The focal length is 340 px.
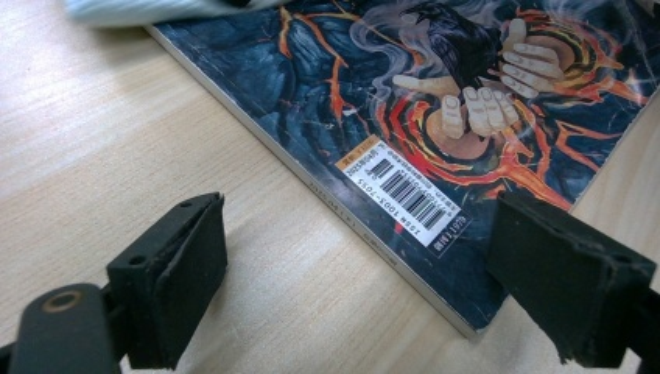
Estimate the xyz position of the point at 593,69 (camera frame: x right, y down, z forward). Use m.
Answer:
(0.123, -0.054, 0.154)

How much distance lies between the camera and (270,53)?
0.140 metres

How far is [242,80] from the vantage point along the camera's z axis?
131 millimetres

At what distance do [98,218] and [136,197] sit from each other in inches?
0.48

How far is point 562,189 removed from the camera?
0.389 ft

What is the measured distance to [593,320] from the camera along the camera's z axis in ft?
0.194

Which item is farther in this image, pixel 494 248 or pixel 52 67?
pixel 52 67

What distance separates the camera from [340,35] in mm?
149

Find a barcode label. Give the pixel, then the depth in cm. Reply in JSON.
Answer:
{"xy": [405, 192], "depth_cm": 11.2}

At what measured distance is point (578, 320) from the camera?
62mm

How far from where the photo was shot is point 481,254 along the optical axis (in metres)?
0.104

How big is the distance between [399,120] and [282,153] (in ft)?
0.149

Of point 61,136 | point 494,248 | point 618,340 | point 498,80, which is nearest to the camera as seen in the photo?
point 618,340

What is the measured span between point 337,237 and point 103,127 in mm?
95

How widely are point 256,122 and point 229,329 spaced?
0.069 meters

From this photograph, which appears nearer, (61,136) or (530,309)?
(530,309)

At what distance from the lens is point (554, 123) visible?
0.134 m

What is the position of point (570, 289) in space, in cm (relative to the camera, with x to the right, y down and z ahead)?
(4.6, 2.0, 6.4)
